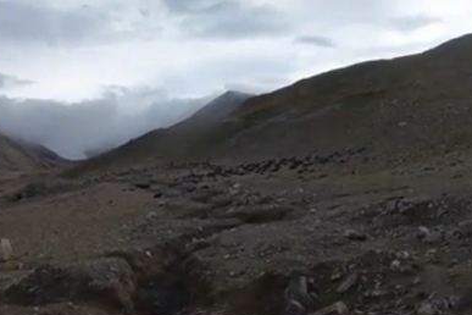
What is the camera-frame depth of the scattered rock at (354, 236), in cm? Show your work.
Edges: (343, 234), (367, 236)
Real size across the line of sight ~ 34.8 cm
Size in the image = sqrt((367 - 343)**2 + (236 - 234)**2) = 24 px
Focal length ~ 1020 px
Distance from the camera = focal length * real size / size in the image = 1020 * 34.8 / 24 = 1479.0 cm
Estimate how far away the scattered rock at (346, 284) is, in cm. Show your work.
Edges: (337, 292), (358, 273)
Real size across the line of sight ~ 33.5 cm
Size in the image = sqrt((358 - 337)**2 + (292 - 273)**2) = 28 px
Distance from the camera = focal length * real size / size in the image = 1020 * 33.5 / 28 = 1220.4 cm
